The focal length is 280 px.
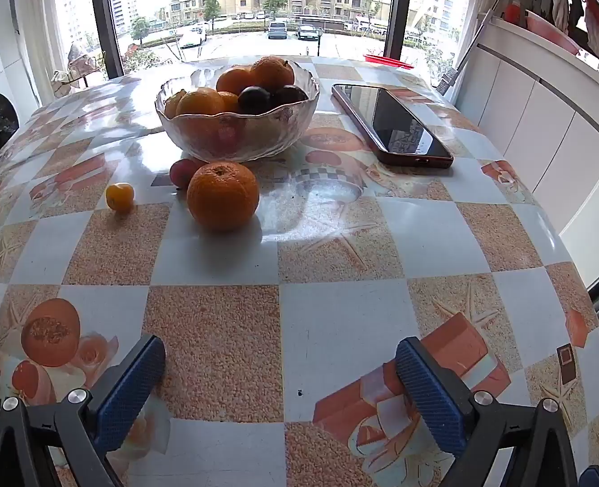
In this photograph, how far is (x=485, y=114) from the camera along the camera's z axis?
1.219 meters

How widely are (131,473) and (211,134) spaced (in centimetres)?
18.1

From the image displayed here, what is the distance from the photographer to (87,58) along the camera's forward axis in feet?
2.923

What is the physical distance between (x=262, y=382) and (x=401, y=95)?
364 mm

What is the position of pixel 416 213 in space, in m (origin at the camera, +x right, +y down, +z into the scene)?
(0.077, -0.020, 0.170)

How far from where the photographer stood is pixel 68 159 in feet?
0.661

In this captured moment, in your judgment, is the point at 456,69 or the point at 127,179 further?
the point at 456,69

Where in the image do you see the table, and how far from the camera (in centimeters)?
[348,311], 12.4 centimeters

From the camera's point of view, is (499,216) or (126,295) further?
(499,216)

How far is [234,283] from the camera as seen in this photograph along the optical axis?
0.424 feet

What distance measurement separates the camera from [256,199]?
14.3 cm

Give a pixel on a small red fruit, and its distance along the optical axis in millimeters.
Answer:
(183, 172), 161 millimeters

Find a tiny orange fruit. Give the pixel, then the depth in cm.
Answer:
(120, 197), 14.7 cm

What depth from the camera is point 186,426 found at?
3.36 inches

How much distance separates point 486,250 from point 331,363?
129mm

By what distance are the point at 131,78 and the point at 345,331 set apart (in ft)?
1.699

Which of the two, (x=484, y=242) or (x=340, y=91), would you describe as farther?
(x=340, y=91)

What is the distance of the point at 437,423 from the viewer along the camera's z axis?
0.067m

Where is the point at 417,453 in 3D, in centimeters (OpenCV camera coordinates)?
(5.1, 8.5, 8.3)

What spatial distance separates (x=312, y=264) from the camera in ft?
0.456
